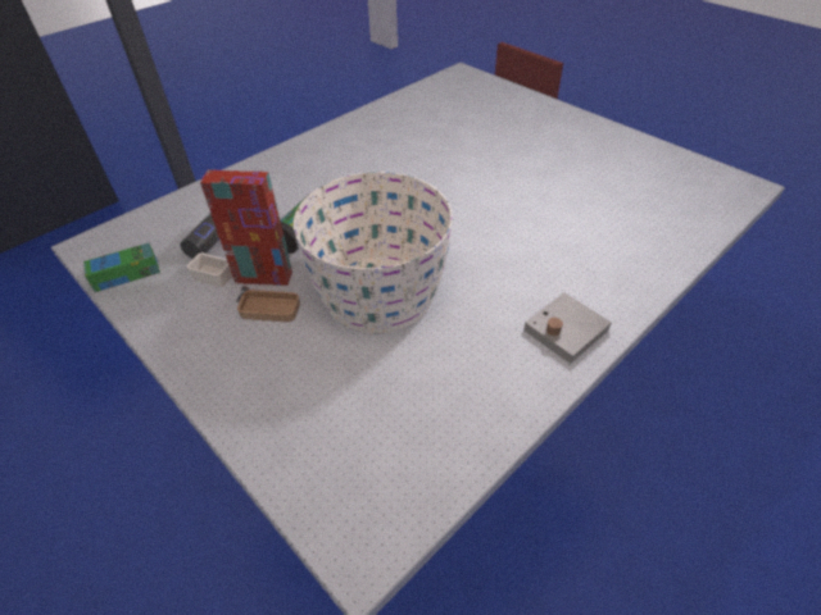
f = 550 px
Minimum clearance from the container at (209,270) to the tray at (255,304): 0.060 meters
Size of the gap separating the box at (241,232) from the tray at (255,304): 0.030 meters
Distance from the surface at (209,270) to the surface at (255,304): 0.137 meters
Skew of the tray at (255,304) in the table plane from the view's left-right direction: 6°
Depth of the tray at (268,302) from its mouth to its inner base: 0.014 meters
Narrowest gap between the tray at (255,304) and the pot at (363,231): 0.039 meters
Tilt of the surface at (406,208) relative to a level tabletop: 83°
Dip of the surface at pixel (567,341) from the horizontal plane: 1°
